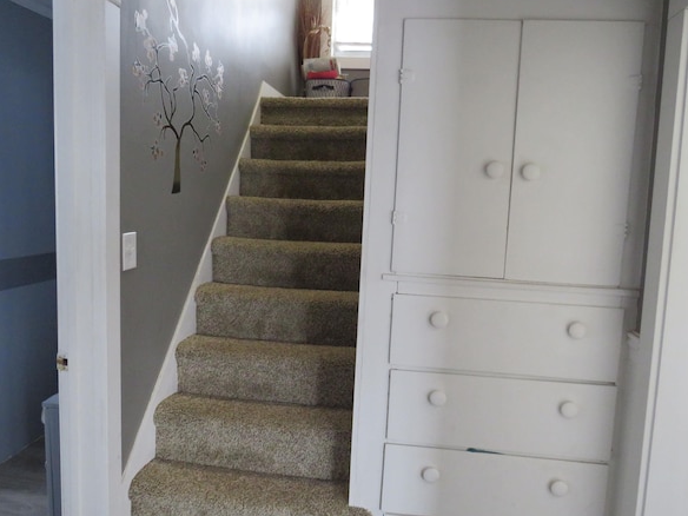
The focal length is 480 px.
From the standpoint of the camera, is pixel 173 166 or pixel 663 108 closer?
pixel 663 108

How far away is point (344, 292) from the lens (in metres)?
2.16

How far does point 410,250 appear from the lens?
4.70ft

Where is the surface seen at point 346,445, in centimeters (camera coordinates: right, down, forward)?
(1, 67, 170)

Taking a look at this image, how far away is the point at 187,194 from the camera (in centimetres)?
196

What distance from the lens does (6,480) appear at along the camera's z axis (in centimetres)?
218

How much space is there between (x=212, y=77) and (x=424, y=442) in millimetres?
1724

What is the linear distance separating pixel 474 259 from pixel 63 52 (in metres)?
1.29

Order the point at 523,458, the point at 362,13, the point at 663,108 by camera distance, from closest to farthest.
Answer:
the point at 663,108 < the point at 523,458 < the point at 362,13

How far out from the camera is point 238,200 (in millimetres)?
2431

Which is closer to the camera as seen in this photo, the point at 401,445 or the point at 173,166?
the point at 401,445

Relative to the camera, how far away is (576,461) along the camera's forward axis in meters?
1.45

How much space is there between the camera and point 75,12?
50.7 inches

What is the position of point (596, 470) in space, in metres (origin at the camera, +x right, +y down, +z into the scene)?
(0.77, 0.65, 1.45)

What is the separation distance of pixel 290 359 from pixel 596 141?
130 centimetres

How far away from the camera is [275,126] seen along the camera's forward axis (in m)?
2.77

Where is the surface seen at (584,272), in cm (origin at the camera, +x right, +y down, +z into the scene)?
(70, 4, 138)

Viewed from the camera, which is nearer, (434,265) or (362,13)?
(434,265)

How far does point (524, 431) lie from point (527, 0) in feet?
4.11

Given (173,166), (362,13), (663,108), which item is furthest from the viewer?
(362,13)

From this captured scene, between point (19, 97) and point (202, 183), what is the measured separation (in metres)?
0.98

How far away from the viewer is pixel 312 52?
3.94 meters

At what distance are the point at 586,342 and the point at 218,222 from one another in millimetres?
1680
